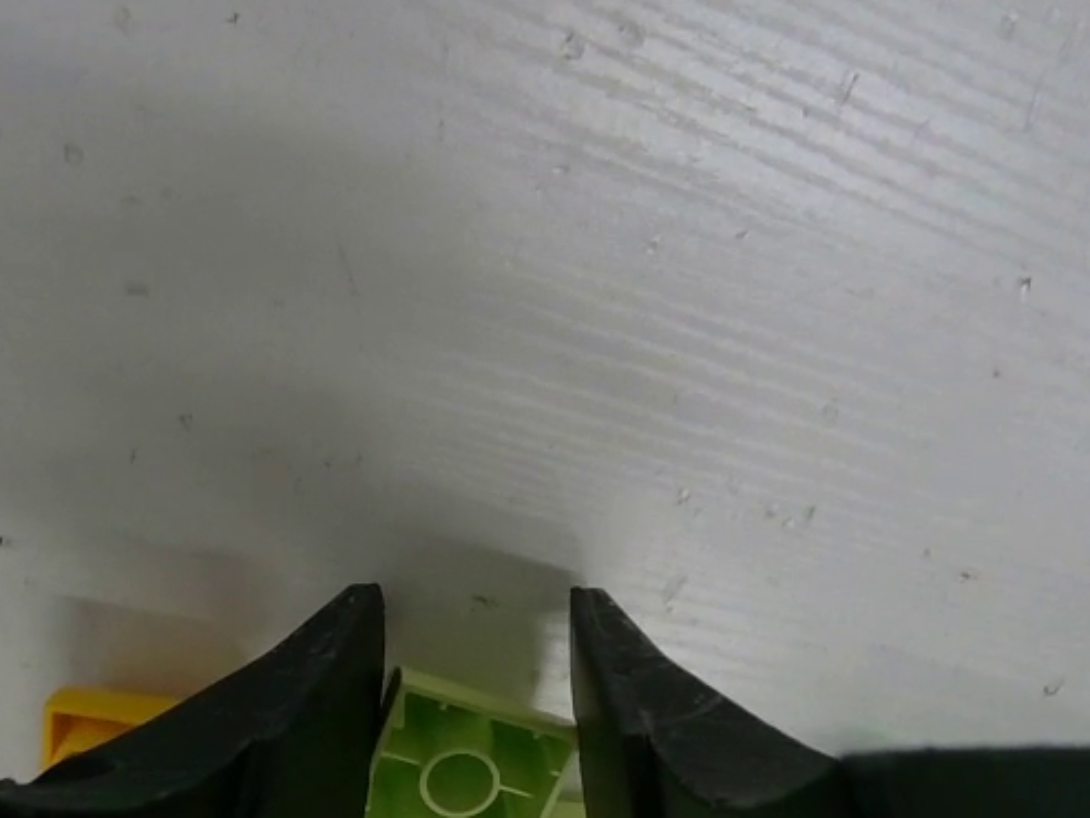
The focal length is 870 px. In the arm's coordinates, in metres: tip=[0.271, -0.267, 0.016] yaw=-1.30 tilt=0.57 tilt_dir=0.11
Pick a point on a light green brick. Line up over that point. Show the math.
Light green brick: at (467, 766)
Where the gripper would land: (471, 600)
Offset right in the image: about -0.002 m
Offset up in the image: about -0.021 m
Image right, in the arm's axes = (cos(yaw), sin(yaw)) = (cos(-1.30), sin(-1.30)) = (0.267, -0.964)
Image up, in the arm's axes = (-sin(yaw), cos(yaw)) = (0.964, 0.267)
Move = offset right * image right + offset up * image up = -0.002 * (0.267, -0.964) + (-0.021) * (0.964, 0.267) = (-0.021, -0.004) m
Target = tip + move = (0.271, -0.267) + (-0.021, -0.004) = (0.250, -0.271) m
Length of the move = sqrt((-0.021)^2 + (-0.004)^2) = 0.021 m
Lined up before the move (within 0.02 m)? 0.021 >= 0.02, so no
